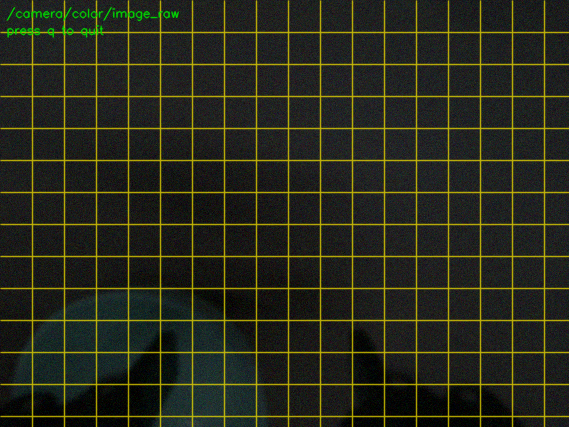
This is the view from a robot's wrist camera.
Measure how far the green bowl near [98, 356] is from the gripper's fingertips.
12.0 cm
